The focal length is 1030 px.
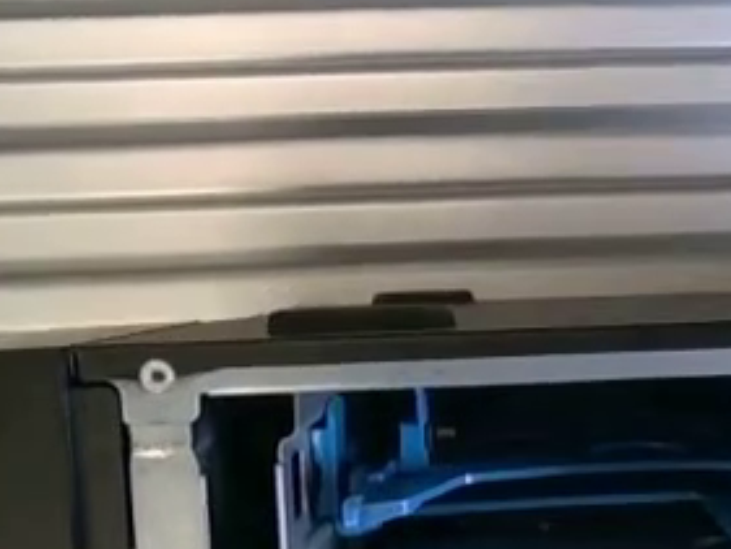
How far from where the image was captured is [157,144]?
337 mm

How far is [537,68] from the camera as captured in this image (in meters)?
0.322

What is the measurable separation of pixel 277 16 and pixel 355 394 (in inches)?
6.47

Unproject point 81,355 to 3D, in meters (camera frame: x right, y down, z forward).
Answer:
(-0.041, 0.012, 0.159)

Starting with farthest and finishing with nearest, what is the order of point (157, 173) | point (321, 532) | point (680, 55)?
point (157, 173) → point (680, 55) → point (321, 532)

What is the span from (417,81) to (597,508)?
0.577 ft

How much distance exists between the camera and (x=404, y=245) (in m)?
0.327

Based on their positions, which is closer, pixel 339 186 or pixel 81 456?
pixel 81 456

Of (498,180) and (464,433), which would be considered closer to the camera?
(464,433)

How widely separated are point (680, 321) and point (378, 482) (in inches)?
2.76

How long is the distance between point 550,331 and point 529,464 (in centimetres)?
4.7

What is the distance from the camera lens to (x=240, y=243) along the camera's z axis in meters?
0.334

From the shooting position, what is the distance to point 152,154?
0.337 m

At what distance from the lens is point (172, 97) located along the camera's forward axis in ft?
1.103

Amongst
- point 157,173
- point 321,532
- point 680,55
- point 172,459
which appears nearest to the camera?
point 172,459

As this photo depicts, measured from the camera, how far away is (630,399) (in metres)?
0.204

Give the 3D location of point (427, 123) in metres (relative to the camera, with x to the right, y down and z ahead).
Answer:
(0.020, -0.047, 0.326)

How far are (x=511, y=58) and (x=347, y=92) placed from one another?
0.052 m

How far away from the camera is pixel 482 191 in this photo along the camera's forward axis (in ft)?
1.064

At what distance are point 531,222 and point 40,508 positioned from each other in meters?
0.198

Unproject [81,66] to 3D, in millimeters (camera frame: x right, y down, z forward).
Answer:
(-85, -63, 340)

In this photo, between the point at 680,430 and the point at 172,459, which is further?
the point at 680,430

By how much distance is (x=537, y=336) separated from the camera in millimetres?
152
